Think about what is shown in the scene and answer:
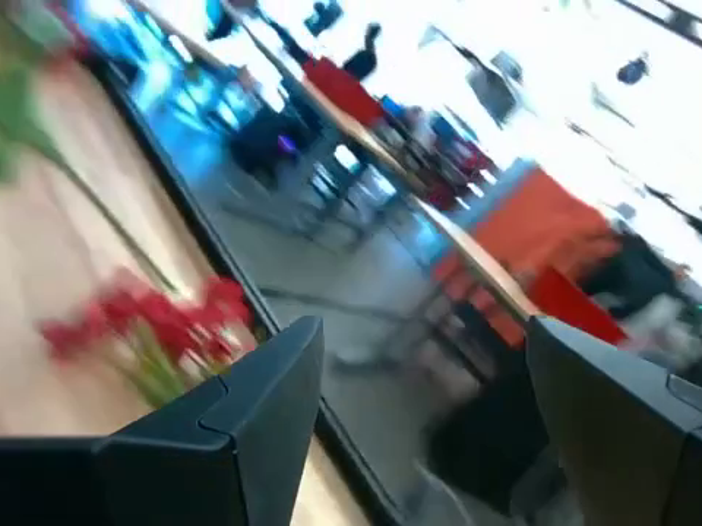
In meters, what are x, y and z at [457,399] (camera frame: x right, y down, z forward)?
(0.679, 0.870, 2.976)

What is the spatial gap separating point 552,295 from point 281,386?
2389 millimetres

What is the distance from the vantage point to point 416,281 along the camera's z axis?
413.0 cm

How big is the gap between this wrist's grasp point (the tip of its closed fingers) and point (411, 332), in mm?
2760

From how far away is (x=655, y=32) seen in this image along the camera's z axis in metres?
3.43

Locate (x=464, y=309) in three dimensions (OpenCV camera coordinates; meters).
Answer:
(0.641, 0.258, 2.625)

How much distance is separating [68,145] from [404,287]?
3738 mm

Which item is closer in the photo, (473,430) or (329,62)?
(473,430)

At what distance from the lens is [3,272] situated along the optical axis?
321mm

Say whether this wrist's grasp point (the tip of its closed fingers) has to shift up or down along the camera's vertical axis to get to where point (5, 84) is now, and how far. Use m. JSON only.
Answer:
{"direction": "up", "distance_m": 0.142}

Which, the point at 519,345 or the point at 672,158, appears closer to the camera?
the point at 519,345

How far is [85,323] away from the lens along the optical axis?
0.30 m

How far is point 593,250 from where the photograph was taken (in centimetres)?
284.2

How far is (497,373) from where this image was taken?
2.27 metres

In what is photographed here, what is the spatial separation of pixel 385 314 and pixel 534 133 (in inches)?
79.45

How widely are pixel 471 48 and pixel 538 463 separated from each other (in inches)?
128.84

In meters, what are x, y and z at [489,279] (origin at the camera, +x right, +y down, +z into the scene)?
(0.582, 0.070, 1.948)

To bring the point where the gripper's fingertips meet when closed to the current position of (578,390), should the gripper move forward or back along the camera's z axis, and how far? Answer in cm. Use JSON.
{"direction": "back", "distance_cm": 2.8}

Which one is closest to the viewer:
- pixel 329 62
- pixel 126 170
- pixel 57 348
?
pixel 57 348

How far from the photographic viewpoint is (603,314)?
2.12 m

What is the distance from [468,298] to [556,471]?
38.17 inches

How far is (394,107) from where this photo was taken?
3.64 meters

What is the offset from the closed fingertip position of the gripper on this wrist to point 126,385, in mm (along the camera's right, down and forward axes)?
(-162, 60, 205)

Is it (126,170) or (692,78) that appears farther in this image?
(692,78)

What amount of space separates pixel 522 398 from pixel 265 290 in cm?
136.2

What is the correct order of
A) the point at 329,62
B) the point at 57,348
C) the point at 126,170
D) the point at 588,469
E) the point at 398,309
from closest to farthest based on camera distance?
1. the point at 588,469
2. the point at 57,348
3. the point at 126,170
4. the point at 329,62
5. the point at 398,309

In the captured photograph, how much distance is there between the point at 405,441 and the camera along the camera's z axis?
222.9 centimetres
